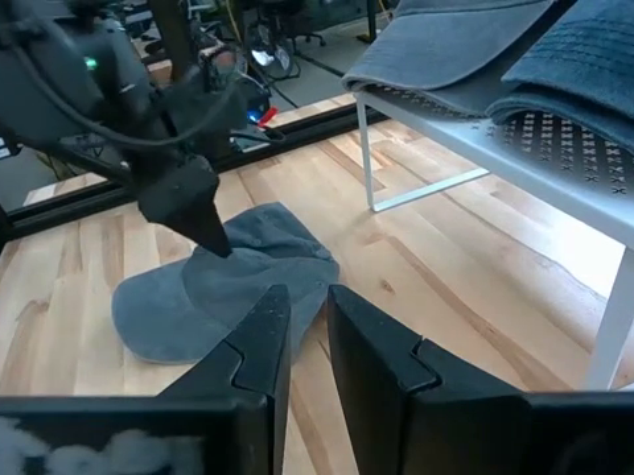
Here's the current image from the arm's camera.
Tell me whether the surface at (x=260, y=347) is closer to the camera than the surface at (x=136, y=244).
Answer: Yes.
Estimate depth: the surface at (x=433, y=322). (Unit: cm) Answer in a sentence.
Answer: The estimated depth of the surface at (x=433, y=322) from the camera is 39cm.
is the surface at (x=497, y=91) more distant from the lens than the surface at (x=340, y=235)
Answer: No.
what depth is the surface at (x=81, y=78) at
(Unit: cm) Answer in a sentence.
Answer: In camera coordinates, the surface at (x=81, y=78) has a depth of 23cm.
